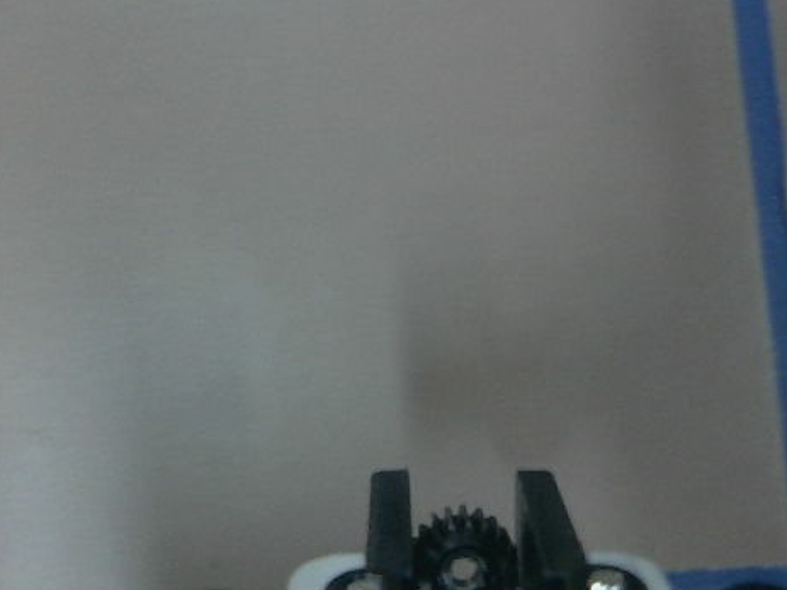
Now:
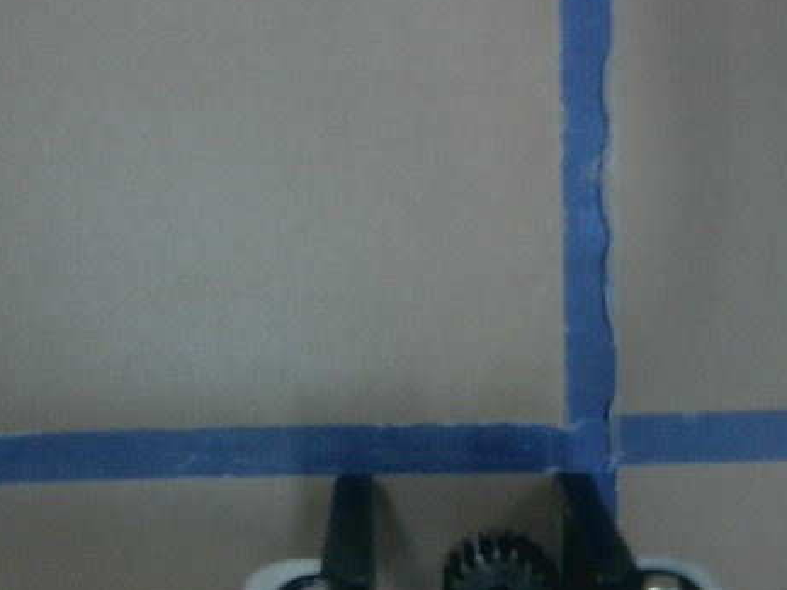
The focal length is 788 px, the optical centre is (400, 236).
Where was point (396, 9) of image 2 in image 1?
[654, 282]
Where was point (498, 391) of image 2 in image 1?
[747, 545]
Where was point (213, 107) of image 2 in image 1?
[532, 356]
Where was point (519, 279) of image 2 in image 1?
[754, 464]
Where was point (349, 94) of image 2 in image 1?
[625, 342]
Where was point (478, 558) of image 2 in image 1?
moved
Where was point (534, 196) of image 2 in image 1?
[760, 405]
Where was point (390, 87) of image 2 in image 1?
[653, 335]
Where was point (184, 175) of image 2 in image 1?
[515, 404]
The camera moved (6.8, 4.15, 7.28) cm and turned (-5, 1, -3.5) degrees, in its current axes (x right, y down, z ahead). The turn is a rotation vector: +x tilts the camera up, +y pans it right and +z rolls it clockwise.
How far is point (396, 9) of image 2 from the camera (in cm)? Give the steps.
Same point in image 1: (654, 282)
Lens distortion: small
Corrected for the turn = (654, 282) rotated by (5, -1, 3.5) degrees = (637, 228)
Disparity in x = 637 - 396 = 241 px
Pixels from centre = 637 - 400 = 237 px
Depth = (focal length · move right - pixels from centre · move ahead) / disparity = (788 · 6.8 - 237 · 7.28) / 241 = (5358.4 - 1725.36) / 241 = 3633.04 / 241 = 15.1 cm
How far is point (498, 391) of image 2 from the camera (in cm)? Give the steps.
Same point in image 1: (747, 545)
Lens distortion: small
Corrected for the turn = (747, 545) rotated by (5, -1, 3.5) degrees = (704, 485)
Disparity in x = 704 - 498 = 206 px
Pixels from centre = 704 - 400 = 304 px
Depth = (focal length · move right - pixels from centre · move ahead) / disparity = (788 · 6.8 - 304 · 7.28) / 206 = (5358.4 - 2213.12) / 206 = 3145.28 / 206 = 15.3 cm
